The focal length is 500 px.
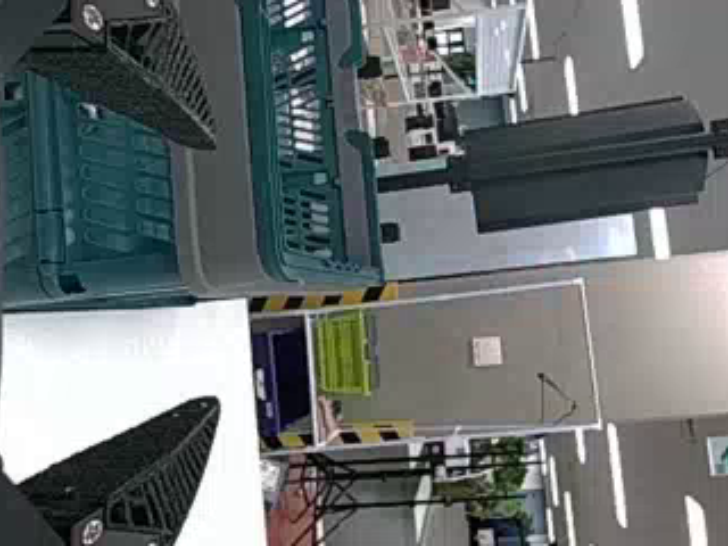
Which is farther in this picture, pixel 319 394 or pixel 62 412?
pixel 319 394

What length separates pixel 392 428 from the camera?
217.9cm

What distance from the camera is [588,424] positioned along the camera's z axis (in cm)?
186.9

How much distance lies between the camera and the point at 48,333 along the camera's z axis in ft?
1.47

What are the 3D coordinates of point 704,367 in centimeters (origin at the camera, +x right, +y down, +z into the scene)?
(141.8, 39.6, 191.7)

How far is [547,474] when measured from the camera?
4797 mm

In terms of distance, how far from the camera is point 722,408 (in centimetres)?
189.1

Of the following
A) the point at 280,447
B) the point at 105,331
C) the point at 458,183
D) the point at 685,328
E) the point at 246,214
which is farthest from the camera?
the point at 280,447

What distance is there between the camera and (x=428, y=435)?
2.13 metres

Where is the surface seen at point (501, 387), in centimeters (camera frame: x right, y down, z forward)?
(60.7, 50.6, 212.5)

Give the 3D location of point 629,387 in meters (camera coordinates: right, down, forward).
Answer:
(1.125, 0.490, 1.990)

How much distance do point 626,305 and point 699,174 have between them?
0.77 m

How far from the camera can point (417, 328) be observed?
7.329 feet

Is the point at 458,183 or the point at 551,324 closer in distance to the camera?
the point at 458,183

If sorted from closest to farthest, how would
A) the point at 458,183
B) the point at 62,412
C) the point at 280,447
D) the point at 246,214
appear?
the point at 246,214
the point at 62,412
the point at 458,183
the point at 280,447

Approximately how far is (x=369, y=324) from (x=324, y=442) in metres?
0.51

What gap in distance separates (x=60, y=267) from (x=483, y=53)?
2.07 meters

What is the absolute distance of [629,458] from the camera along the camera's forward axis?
145.95 inches

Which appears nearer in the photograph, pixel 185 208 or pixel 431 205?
pixel 185 208

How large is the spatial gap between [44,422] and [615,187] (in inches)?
58.87

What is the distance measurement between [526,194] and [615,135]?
0.31 m

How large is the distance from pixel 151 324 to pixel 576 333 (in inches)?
74.81

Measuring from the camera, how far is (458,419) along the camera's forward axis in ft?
7.10
